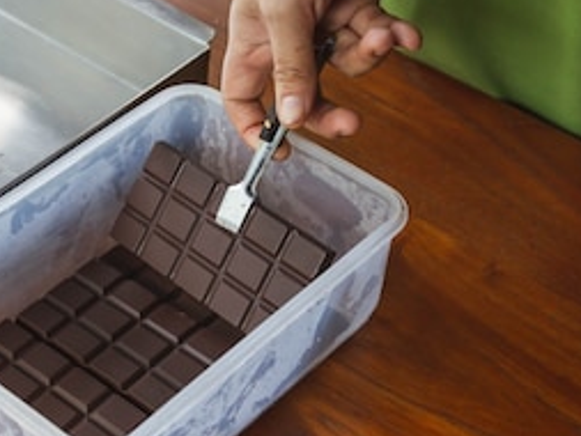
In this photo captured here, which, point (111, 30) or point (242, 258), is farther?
point (111, 30)

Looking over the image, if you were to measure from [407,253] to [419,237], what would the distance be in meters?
0.02

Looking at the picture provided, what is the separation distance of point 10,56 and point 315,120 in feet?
1.15

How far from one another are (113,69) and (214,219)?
10.0 inches

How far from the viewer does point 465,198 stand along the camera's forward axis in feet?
3.41

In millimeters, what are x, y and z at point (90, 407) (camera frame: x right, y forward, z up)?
(-121, 802, -115)

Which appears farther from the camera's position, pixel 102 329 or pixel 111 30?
pixel 111 30

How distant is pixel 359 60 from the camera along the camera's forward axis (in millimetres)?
961

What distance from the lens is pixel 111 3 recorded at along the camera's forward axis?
109 centimetres

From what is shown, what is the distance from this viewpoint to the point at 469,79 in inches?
46.9

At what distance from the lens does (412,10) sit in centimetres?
120

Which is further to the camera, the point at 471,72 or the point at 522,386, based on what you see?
the point at 471,72

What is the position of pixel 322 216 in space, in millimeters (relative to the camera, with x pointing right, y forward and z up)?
(22, 943, 1)

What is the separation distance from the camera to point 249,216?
90cm

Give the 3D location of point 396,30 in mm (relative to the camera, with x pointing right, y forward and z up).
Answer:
(72, 919, 129)

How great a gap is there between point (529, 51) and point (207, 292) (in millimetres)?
427

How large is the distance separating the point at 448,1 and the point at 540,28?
84 millimetres

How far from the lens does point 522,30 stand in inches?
45.9

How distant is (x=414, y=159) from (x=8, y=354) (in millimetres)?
385

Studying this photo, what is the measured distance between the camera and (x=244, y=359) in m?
0.77

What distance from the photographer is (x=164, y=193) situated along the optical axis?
36.3 inches
